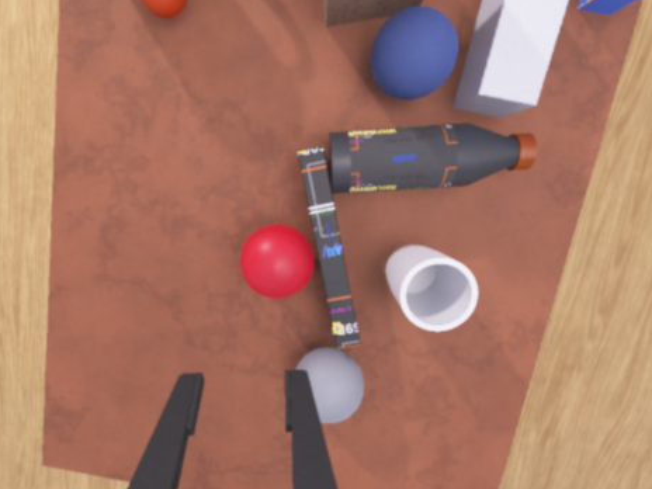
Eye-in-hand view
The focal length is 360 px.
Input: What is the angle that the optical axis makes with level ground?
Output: 80 degrees
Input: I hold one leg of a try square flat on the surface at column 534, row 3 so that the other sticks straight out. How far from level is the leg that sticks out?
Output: 90 degrees
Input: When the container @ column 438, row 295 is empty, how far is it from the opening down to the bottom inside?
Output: 75 millimeters
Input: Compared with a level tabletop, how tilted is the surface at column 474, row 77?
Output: 90 degrees
